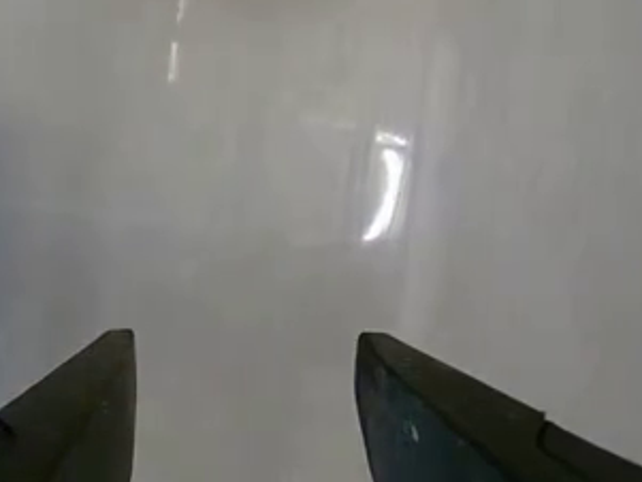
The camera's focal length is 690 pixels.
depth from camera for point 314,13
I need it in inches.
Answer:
10.7 in
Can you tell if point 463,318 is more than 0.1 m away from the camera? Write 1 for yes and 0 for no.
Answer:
1
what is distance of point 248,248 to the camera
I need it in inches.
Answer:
10.5 in
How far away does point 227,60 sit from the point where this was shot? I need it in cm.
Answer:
26.7 cm
